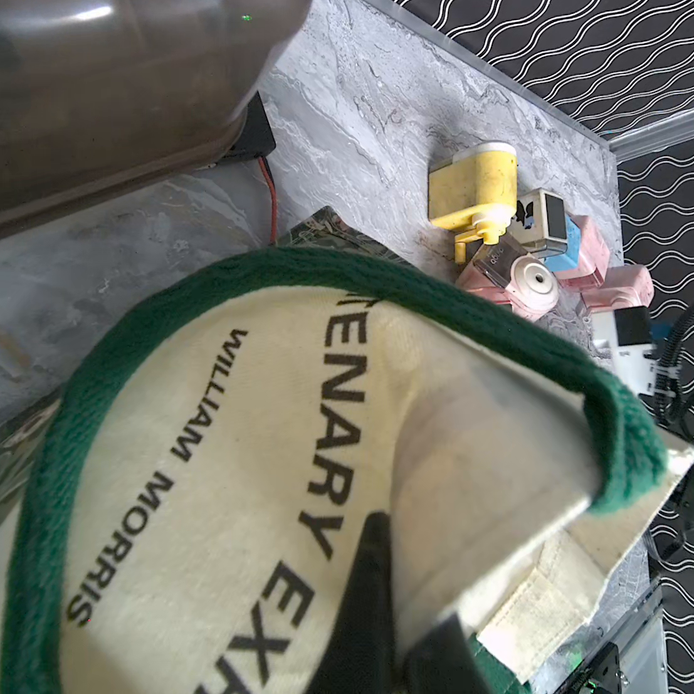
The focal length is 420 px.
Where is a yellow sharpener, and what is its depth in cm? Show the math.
Location: (472, 181)
Edges: (429, 203), (516, 203)
Apparent size = 516 − 429 = 87 px
Actual size ≈ 8.6 cm
Depth = focal length × actual size / apparent size = 420 × 8.6 / 87 = 41.5 cm
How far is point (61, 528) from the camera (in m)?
0.117
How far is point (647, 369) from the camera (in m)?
0.364
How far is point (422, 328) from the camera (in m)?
0.109
